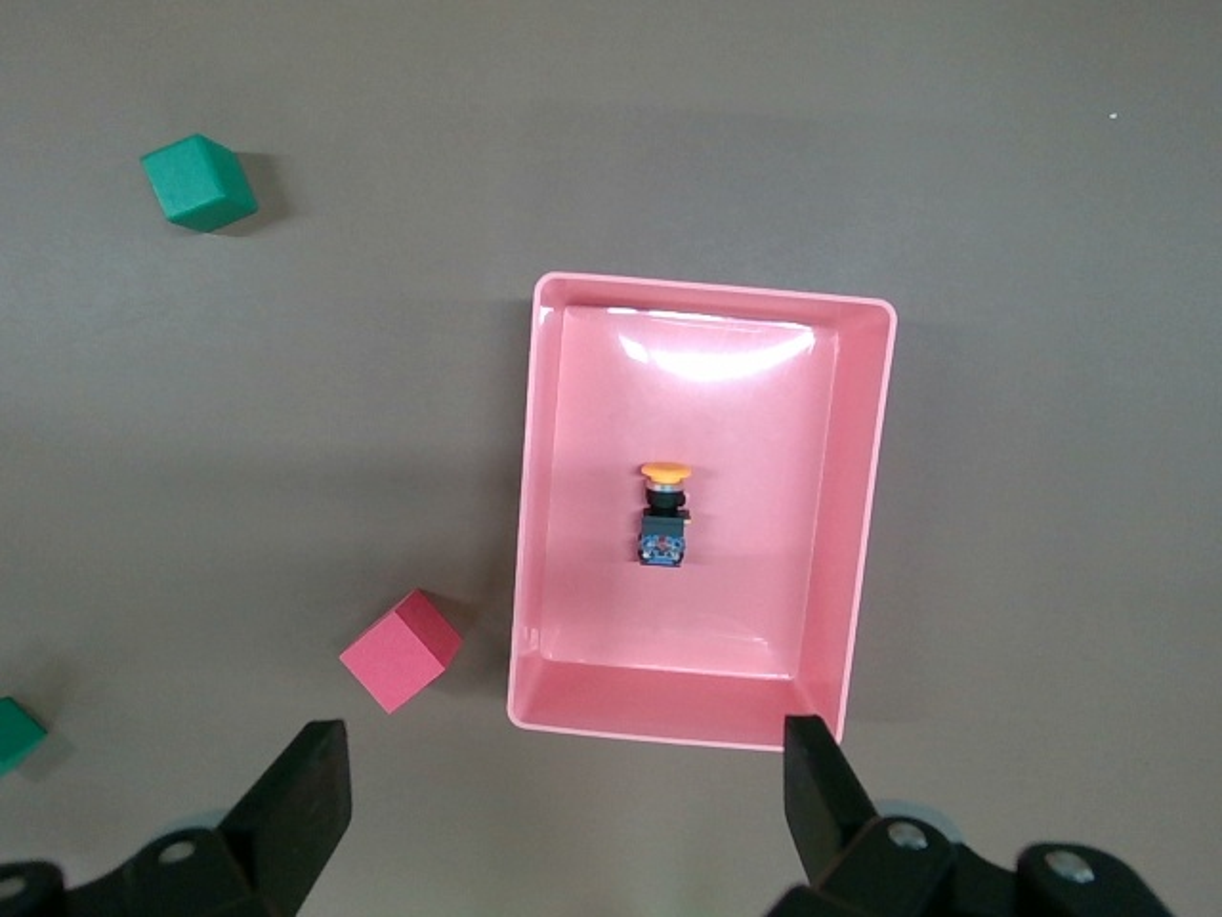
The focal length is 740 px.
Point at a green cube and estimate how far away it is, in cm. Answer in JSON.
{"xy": [197, 176], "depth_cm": 53.2}
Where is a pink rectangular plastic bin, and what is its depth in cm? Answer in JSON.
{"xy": [753, 386], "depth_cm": 58.7}
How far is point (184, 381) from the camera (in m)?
0.60
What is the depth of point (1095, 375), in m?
0.58
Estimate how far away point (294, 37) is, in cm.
56.3
